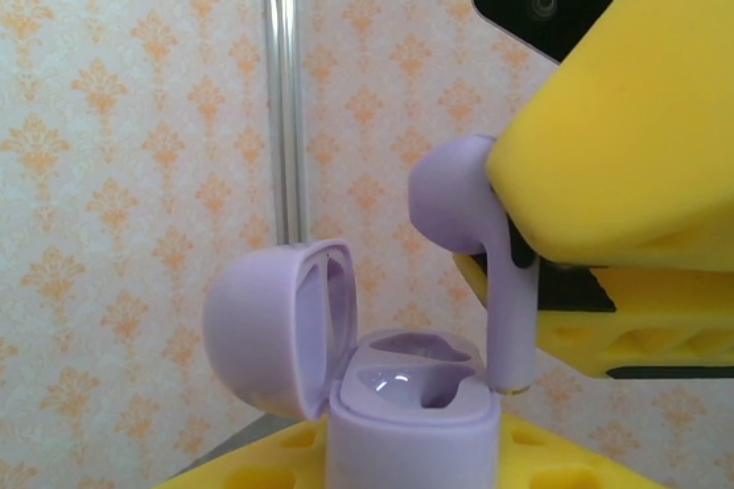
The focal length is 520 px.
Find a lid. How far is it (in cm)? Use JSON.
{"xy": [281, 308], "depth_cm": 5.9}
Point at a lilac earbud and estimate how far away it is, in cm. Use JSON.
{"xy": [454, 206], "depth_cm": 6.3}
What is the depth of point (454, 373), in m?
0.071
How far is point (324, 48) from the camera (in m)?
0.742
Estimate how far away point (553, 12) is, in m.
0.132
